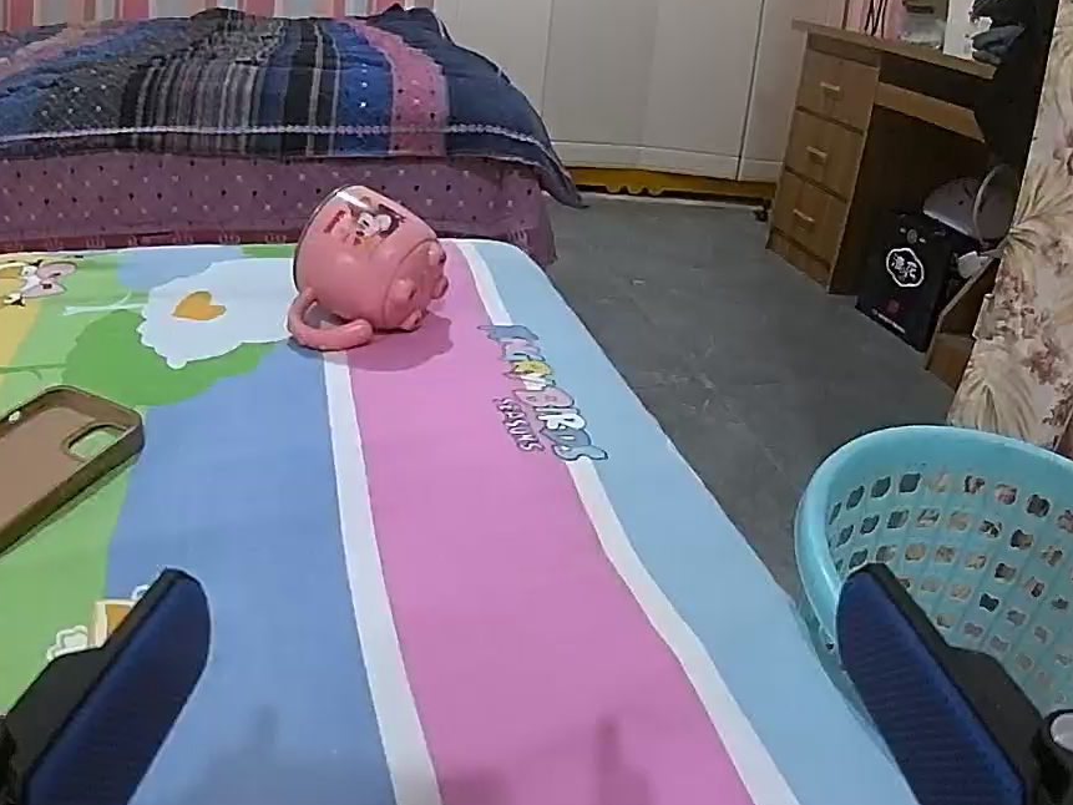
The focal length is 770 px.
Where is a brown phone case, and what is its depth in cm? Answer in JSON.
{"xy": [1, 486], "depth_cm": 28.2}
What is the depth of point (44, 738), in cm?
6.5
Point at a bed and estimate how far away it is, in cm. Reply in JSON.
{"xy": [80, 112], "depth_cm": 103.6}
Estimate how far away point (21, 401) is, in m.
0.346
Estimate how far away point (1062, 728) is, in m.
0.062
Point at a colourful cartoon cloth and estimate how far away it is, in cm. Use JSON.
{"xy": [292, 776], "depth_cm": 19.8}
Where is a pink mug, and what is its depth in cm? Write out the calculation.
Pixel: (370, 263)
Endpoints: (362, 347), (379, 193)
Size in the image = √((379 − 362)² + (347 − 193)²) = 155 px
True size ≈ 9.0 cm
Distance from the camera = focal length × true size / size in the image = 770 × 9.0 / 155 = 44.7 cm
